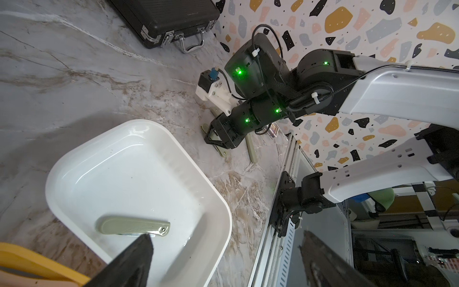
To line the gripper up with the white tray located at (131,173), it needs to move 6.3 inches left.
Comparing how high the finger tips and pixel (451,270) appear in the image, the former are higher.
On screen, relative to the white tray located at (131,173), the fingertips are lower.
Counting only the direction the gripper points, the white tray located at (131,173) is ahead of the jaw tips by 6.3 inches.
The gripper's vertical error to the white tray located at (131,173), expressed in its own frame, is 2.7 inches down.
